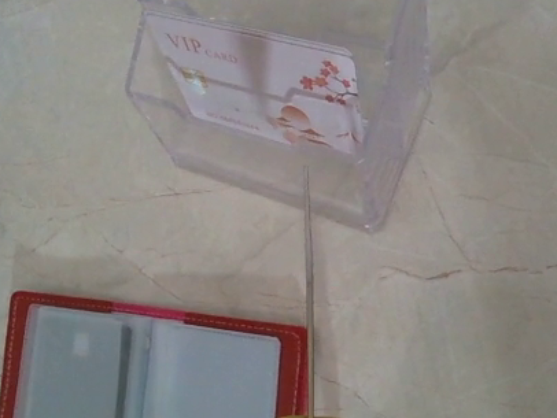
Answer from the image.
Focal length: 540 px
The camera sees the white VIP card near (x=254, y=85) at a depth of 8.1 inches.
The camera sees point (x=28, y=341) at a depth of 10.3 inches.
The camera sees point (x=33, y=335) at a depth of 10.3 inches.
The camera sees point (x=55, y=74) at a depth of 11.7 inches.
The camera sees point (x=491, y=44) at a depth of 8.1 inches.
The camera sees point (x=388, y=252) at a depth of 8.2 inches.
